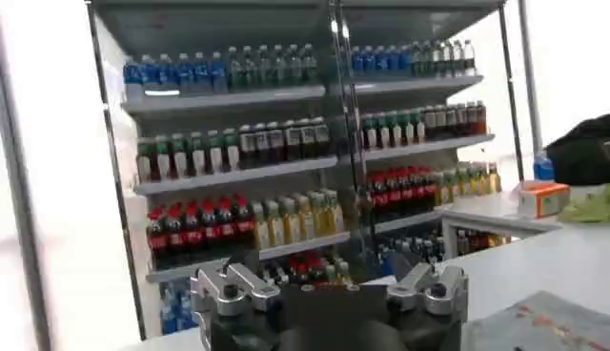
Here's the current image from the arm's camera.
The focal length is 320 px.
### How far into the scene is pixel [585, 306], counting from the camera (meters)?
0.504

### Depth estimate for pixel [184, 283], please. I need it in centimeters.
150.7

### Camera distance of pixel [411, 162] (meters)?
1.995

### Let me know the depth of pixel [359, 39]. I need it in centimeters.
191.0

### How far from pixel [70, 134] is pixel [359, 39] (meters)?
1.719

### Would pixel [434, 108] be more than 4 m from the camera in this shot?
No

